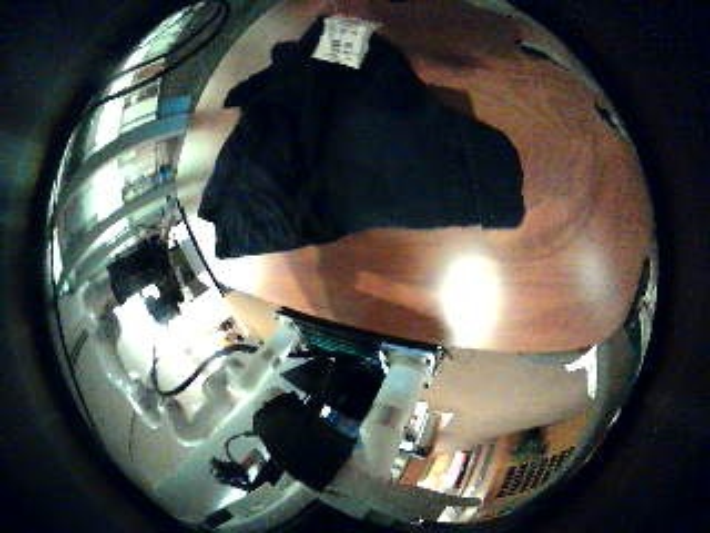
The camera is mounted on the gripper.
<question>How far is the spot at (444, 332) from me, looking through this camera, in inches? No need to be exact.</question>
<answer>8 in.</answer>
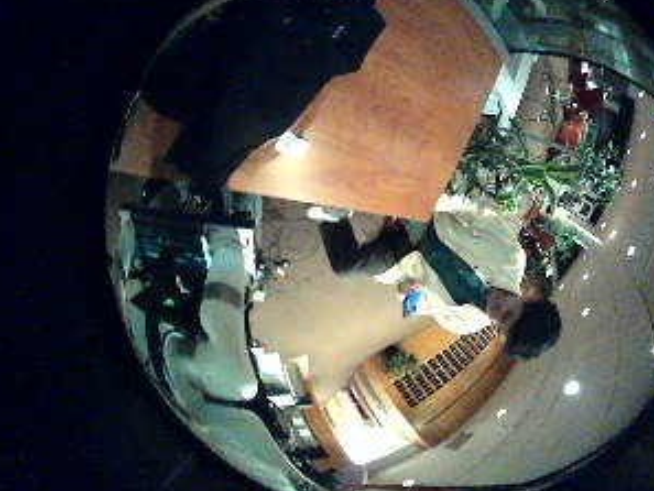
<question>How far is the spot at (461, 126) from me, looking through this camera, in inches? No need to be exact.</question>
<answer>10 in.</answer>
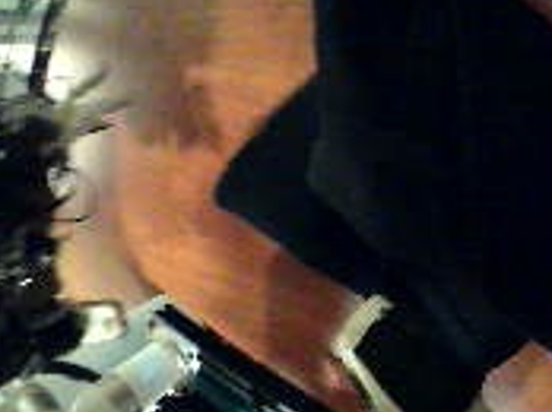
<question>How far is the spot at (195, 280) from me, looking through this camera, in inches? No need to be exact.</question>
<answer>10 in.</answer>
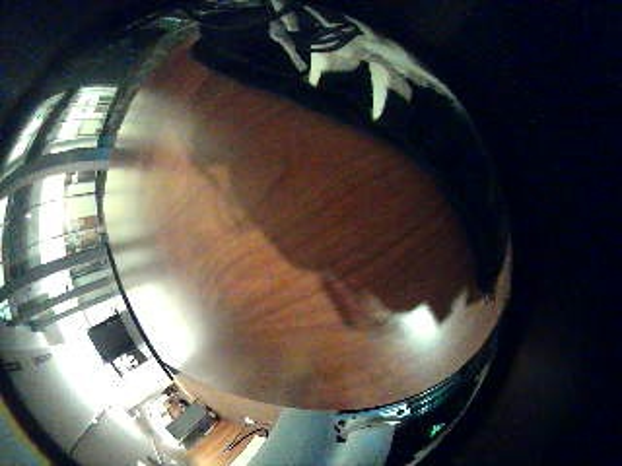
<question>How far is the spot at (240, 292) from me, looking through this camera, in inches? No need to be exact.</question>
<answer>4 in.</answer>
